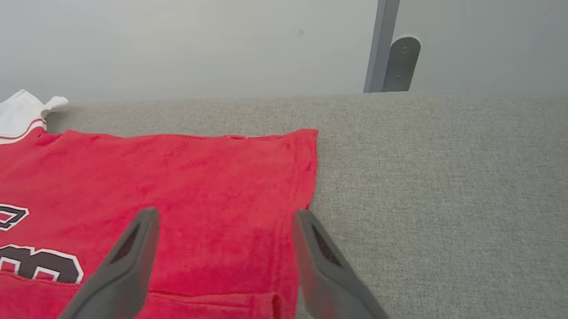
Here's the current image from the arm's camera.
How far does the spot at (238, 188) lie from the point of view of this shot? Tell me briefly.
The camera is 26.0 centimetres from the spot at (238, 188).

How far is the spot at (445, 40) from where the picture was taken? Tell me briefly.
It's about 60.3 centimetres away.

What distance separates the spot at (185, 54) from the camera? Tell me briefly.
I'd estimate 54.0 centimetres.

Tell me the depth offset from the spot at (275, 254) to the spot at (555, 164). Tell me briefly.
About 5.5 centimetres further away.

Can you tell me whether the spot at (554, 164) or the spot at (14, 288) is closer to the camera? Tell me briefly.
The spot at (14, 288) is nearer.

